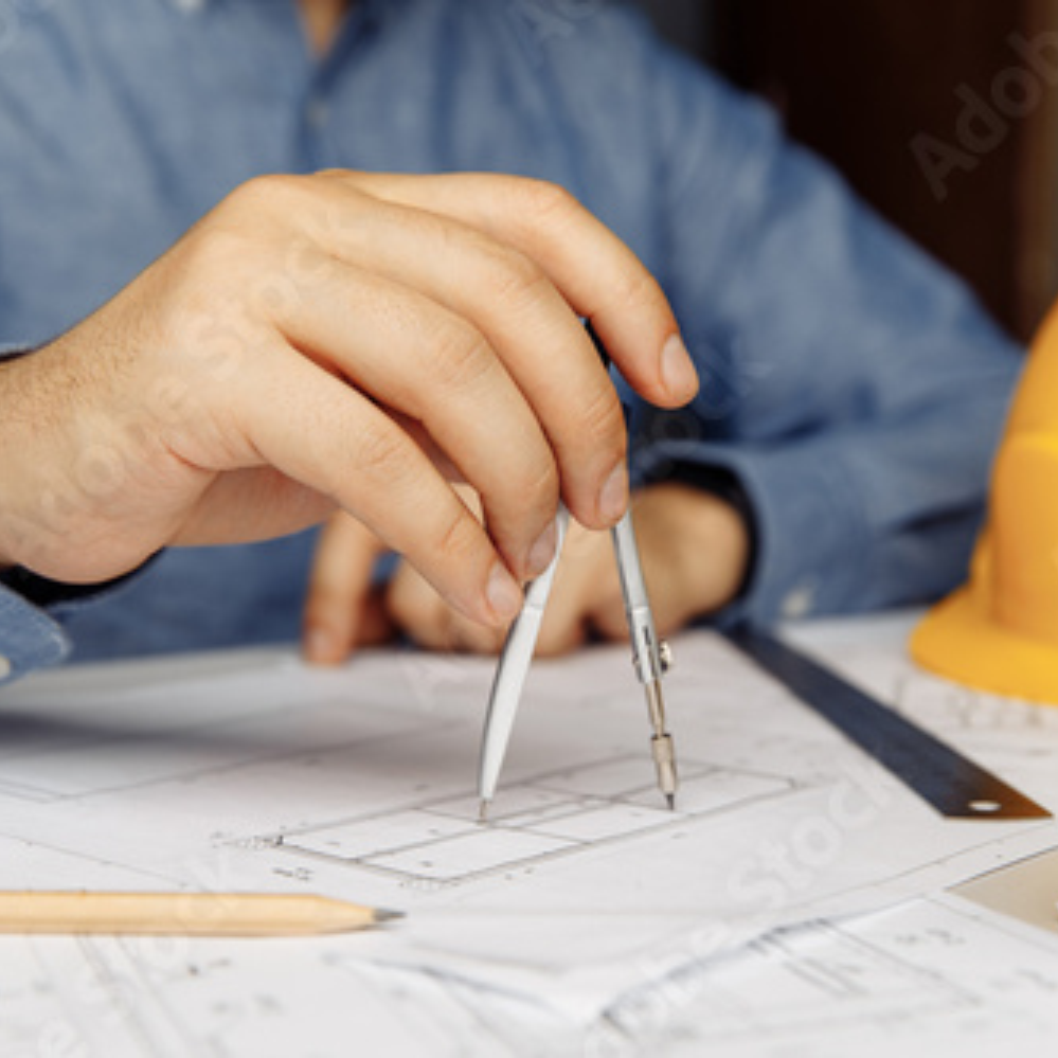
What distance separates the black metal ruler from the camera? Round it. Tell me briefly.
Roughly 58 centimeters from the viewpoint.
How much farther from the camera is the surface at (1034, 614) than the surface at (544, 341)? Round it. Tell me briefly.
Around 14 centimeters, I think.
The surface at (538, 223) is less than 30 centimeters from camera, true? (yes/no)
no
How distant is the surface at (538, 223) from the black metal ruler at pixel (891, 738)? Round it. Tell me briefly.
About 15 centimeters, straight-line.
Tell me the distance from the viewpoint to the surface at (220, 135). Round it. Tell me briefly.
I'd say 84 centimeters.
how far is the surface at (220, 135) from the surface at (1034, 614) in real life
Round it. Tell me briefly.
I'd say 35 centimeters.
